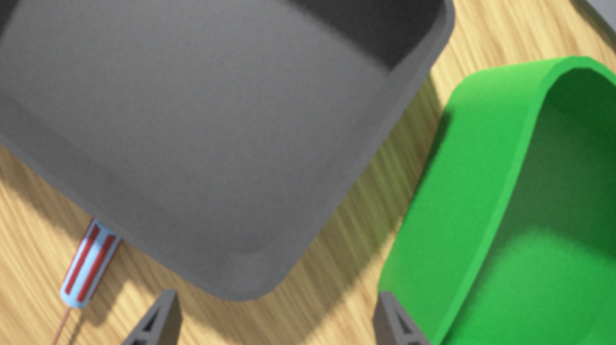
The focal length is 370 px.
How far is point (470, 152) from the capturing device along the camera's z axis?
6.86 inches

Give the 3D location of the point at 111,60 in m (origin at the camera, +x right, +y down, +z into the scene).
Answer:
(-0.117, -0.069, 0.193)

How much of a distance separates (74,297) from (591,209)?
0.390m

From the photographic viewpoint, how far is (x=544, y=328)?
0.256 meters

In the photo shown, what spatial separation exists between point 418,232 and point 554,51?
0.566ft

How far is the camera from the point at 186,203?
0.212 m

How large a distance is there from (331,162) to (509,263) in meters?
0.157

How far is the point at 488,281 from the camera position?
0.788 feet

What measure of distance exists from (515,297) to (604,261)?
10.9 cm

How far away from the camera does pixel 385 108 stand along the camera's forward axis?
17.3 centimetres

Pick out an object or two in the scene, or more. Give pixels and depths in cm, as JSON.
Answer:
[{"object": "bin", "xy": [191, 92], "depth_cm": 20.2}, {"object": "screwdriver", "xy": [87, 271], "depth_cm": 19.4}]

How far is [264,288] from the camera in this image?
0.558ft

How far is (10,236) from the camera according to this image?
20.6cm

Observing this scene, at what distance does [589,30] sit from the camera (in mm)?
221

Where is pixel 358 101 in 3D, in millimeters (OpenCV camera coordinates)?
(30, -41, 211)
